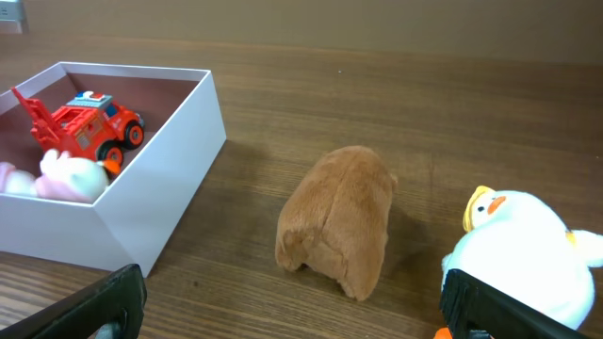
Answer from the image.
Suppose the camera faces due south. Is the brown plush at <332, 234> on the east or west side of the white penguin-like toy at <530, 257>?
east
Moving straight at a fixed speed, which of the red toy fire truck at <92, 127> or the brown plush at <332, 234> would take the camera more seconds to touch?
the red toy fire truck
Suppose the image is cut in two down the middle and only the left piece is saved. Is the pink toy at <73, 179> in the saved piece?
yes
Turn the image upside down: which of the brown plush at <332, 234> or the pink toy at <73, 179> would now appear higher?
the brown plush
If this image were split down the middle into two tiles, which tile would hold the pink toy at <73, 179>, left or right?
left
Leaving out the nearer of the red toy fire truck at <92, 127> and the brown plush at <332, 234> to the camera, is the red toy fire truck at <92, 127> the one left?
yes
